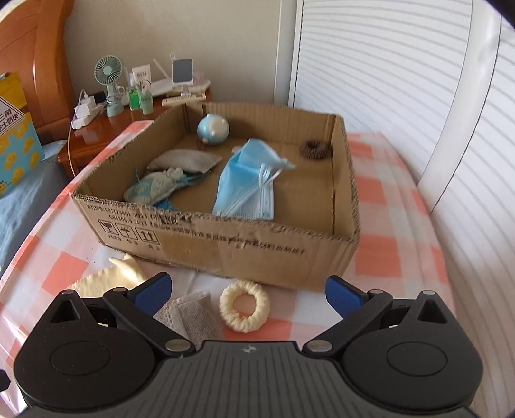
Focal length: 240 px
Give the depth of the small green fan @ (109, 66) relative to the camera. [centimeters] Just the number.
53.6

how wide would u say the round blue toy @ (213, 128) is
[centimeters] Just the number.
4.5

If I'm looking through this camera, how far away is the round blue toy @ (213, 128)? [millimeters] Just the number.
318

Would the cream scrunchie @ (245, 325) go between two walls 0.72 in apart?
no

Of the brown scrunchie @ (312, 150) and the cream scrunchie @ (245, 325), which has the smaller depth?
cream scrunchie

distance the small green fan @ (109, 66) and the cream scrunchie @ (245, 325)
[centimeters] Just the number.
79.8

